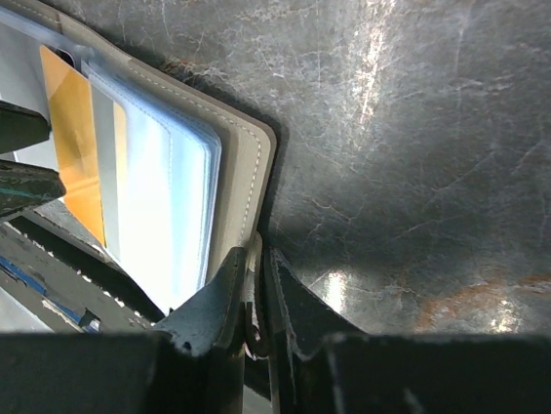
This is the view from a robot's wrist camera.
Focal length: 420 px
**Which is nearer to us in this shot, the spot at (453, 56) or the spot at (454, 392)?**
spot at (454, 392)

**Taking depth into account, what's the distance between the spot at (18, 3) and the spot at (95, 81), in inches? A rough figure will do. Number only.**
2

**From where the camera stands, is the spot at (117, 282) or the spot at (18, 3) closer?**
spot at (18, 3)

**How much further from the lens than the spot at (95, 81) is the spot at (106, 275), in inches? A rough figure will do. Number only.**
5

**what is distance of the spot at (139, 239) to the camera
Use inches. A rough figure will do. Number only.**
7

